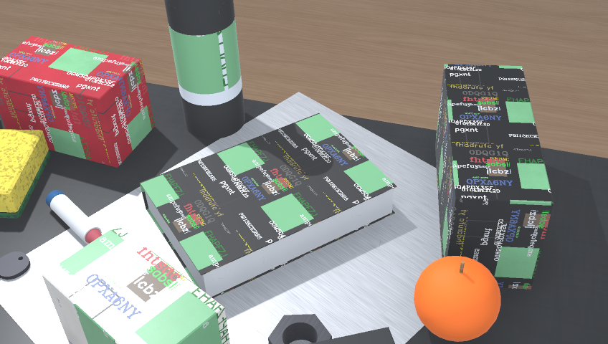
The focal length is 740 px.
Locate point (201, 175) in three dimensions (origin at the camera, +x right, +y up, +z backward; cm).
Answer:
(-8.7, -0.3, -62.8)

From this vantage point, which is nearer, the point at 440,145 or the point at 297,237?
the point at 297,237

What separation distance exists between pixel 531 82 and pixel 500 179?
171.8 cm

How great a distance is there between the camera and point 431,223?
0.622 metres

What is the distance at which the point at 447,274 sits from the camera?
508 millimetres

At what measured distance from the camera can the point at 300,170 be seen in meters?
0.630

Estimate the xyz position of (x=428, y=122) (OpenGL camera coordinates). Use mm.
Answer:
(338, 136, -2011)

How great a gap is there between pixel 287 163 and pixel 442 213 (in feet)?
0.454

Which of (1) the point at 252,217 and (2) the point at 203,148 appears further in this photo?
(2) the point at 203,148

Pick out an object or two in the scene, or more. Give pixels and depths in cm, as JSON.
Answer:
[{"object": "book", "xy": [266, 203], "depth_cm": 60.1}, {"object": "marker", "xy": [73, 216], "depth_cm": 61.8}, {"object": "box", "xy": [76, 99], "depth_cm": 64.9}]

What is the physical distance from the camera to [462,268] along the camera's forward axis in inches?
19.82

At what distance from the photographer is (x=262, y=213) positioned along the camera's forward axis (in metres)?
0.591

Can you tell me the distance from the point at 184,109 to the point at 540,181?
34.6 cm

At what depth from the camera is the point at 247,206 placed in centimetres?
59.8

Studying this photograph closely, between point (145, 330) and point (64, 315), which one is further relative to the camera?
point (64, 315)

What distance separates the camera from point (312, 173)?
24.69 inches

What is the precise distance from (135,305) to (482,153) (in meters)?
0.269

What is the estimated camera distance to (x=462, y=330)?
501mm
